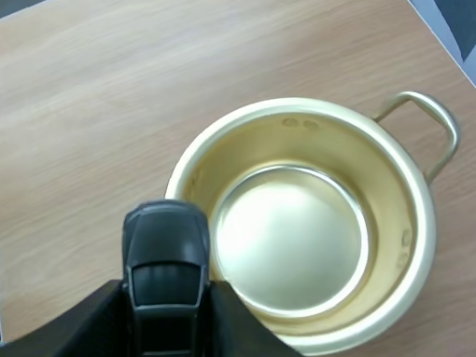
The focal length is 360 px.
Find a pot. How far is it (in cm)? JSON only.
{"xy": [315, 202], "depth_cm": 28.9}
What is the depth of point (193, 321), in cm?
10.3
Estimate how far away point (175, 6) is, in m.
0.39
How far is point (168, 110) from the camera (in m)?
0.35
